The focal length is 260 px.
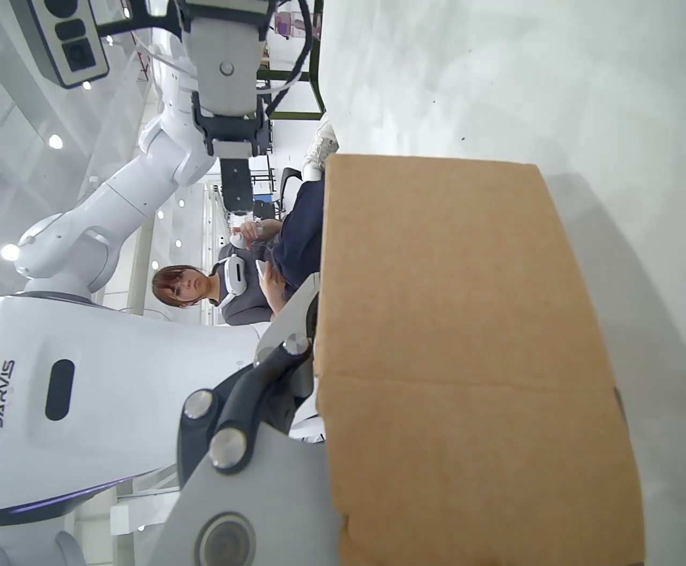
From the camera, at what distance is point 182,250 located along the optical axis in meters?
5.07

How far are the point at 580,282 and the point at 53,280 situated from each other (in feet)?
1.96

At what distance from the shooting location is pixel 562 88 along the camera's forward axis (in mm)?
95

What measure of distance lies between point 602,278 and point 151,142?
0.56 meters

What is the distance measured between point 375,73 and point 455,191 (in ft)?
0.77

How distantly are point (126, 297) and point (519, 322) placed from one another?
15.534 feet

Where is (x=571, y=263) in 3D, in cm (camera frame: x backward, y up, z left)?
(-7.0, 0.2, -7.1)

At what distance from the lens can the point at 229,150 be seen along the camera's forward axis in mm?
175

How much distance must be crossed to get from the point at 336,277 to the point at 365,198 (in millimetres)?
31

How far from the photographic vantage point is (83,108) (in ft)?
13.09

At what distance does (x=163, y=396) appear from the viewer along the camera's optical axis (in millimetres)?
343

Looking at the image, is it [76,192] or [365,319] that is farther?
[76,192]

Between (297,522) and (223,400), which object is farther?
(223,400)

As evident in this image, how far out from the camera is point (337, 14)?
12.23 inches

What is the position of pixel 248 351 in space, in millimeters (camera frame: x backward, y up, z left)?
(-434, -139, 146)

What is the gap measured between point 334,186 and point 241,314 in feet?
3.20

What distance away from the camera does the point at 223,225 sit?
5.50m

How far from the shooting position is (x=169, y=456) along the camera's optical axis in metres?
0.34

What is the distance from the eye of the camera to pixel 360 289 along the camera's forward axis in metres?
0.07

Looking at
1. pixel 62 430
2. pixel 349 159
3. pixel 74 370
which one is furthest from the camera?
pixel 74 370

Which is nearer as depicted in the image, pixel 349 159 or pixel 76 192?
pixel 349 159

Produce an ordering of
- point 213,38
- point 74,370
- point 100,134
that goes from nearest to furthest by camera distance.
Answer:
point 213,38
point 74,370
point 100,134

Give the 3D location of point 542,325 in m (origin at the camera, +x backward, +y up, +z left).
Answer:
(-0.062, -0.014, -0.054)
